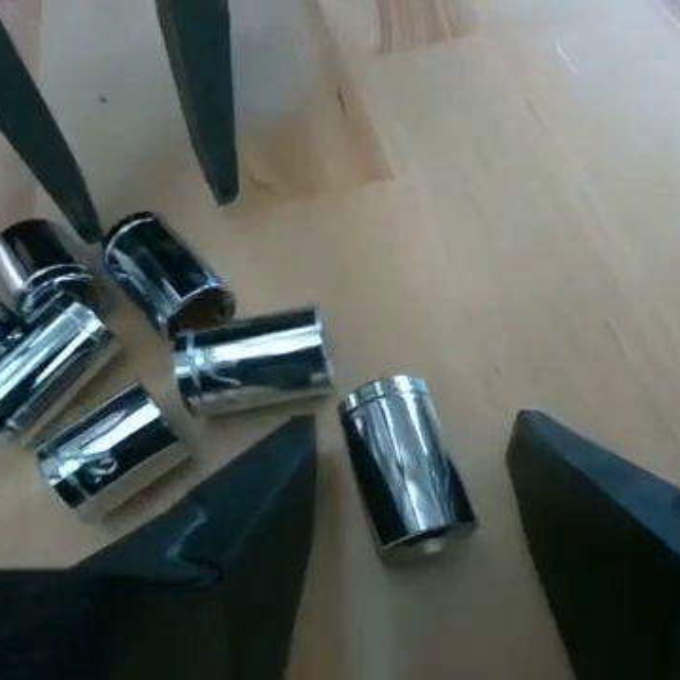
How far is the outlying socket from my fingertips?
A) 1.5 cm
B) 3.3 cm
A)

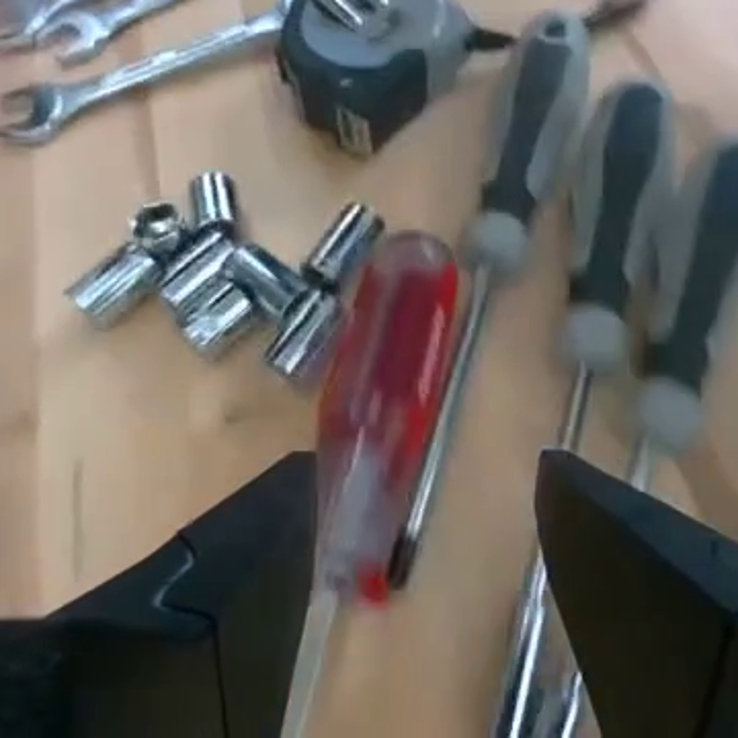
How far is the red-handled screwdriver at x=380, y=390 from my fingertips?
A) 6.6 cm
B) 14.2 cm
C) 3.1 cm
A)

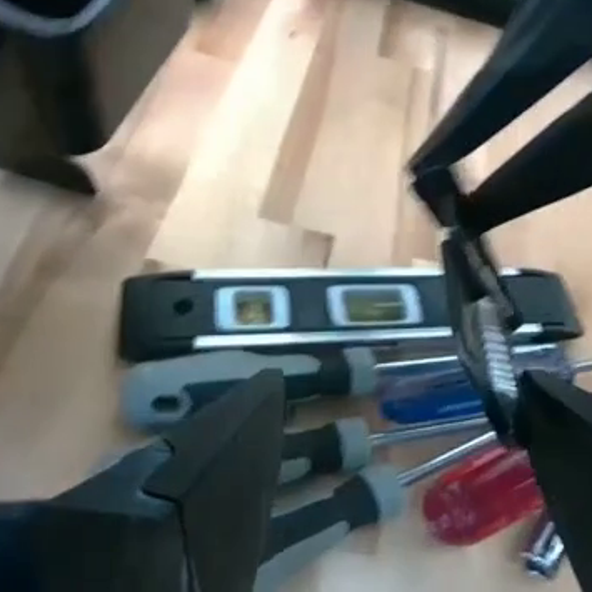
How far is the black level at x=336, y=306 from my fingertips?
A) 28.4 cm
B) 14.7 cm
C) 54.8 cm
B)

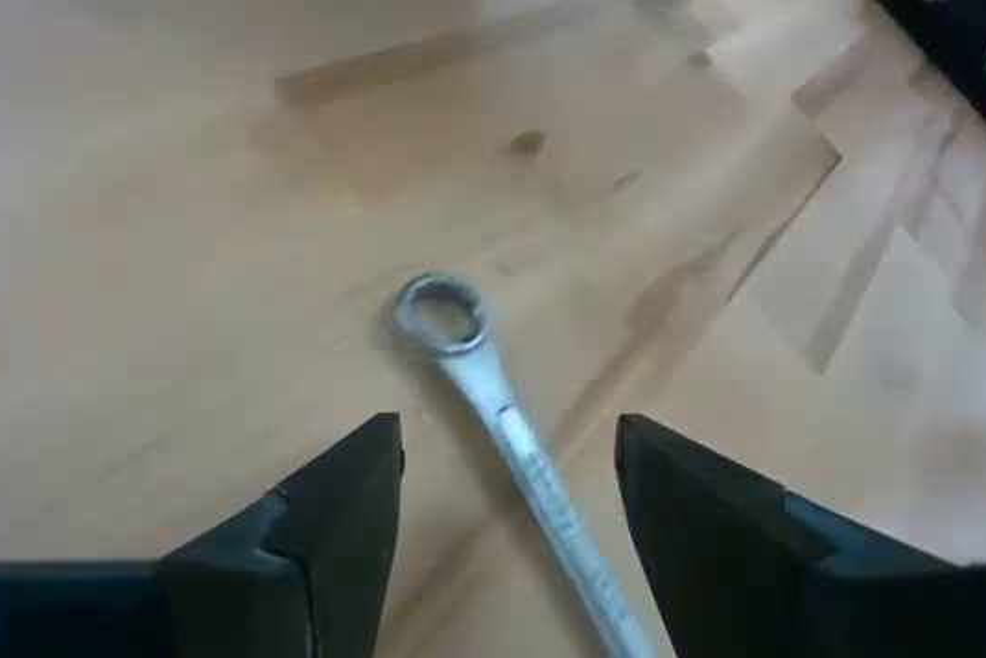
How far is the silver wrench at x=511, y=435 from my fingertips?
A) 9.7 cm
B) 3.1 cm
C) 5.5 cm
B)

